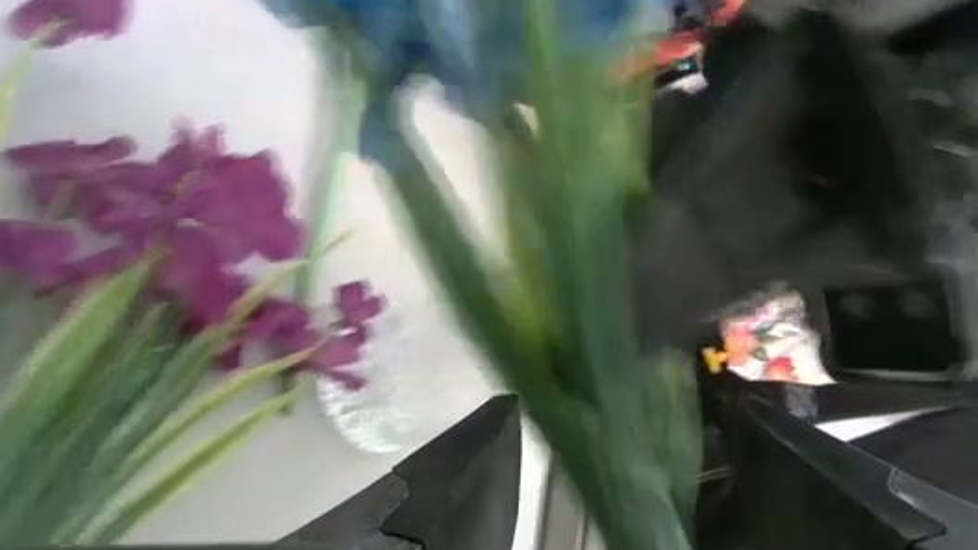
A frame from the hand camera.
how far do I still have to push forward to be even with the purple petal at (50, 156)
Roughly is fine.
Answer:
10cm
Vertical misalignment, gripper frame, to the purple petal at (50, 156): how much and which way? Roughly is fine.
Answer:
Up: 4cm
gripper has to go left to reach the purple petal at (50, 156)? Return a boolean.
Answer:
True
